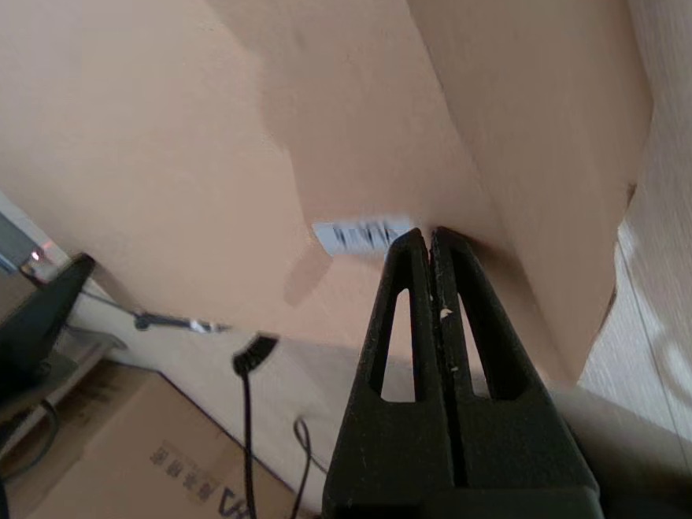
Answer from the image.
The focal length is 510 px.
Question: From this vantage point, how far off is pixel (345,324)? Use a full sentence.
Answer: From where the picture was taken, pixel (345,324) is about 0.189 m away.

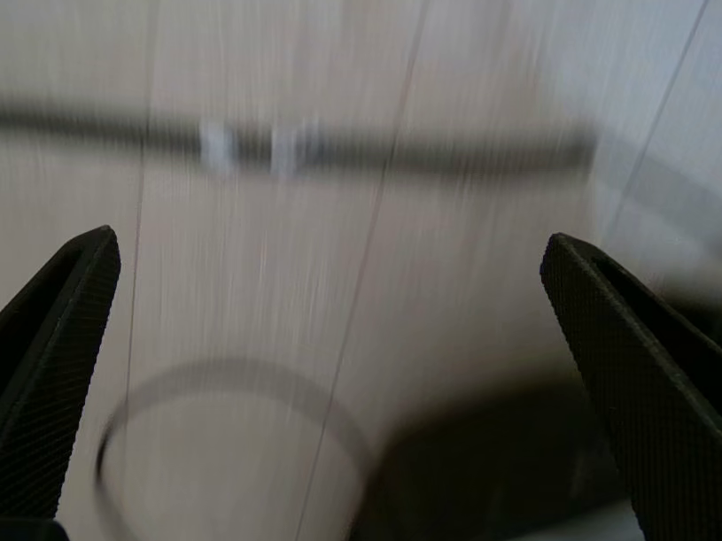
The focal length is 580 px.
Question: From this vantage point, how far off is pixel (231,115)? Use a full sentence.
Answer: From where the picture was taken, pixel (231,115) is about 0.388 m away.

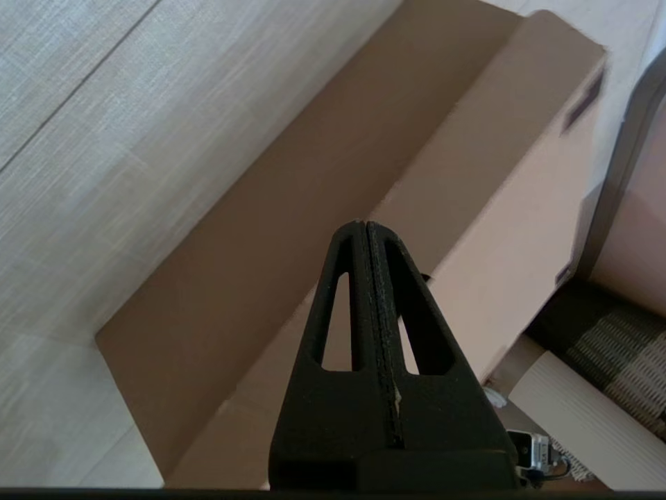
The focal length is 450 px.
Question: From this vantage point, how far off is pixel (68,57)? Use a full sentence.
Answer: From where the picture was taken, pixel (68,57) is about 0.183 m away.

